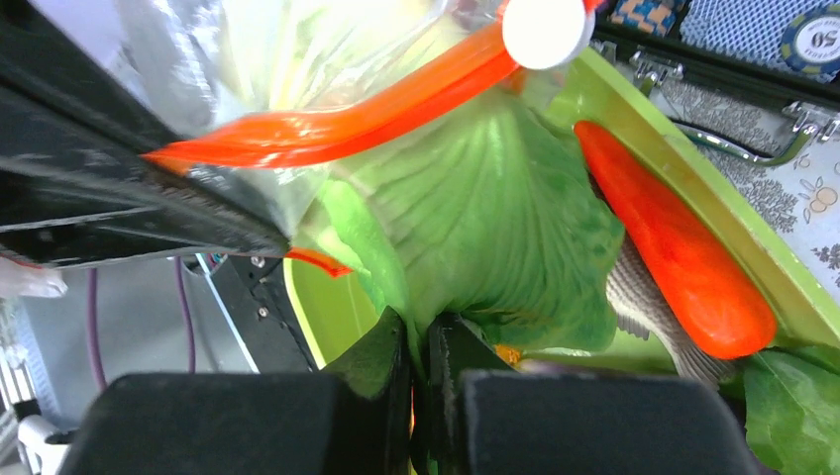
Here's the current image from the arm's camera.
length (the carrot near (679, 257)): 17.7 centimeters
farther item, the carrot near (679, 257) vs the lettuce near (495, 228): the carrot
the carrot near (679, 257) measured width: 4.0 centimeters
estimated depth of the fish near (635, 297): 27.9 centimeters
